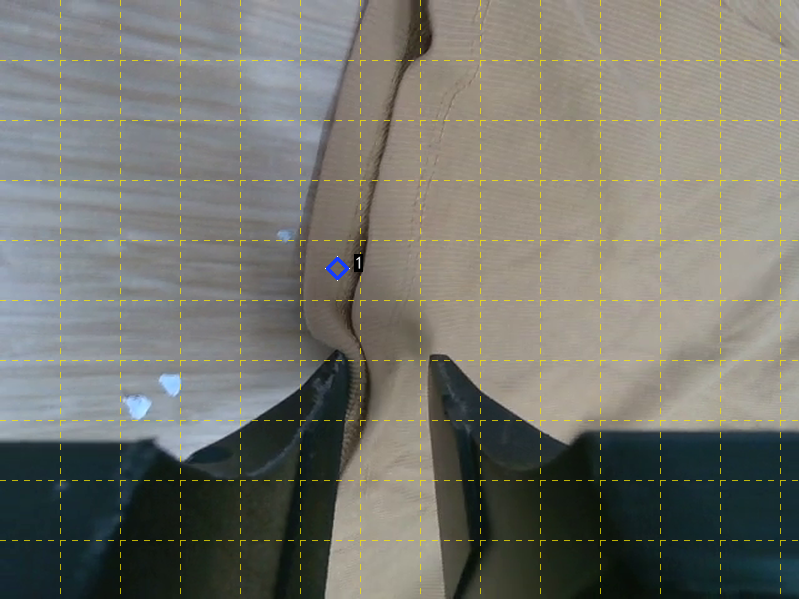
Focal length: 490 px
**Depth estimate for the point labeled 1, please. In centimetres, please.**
13.9 centimetres

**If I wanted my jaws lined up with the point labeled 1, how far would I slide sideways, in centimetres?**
1.4 centimetres left

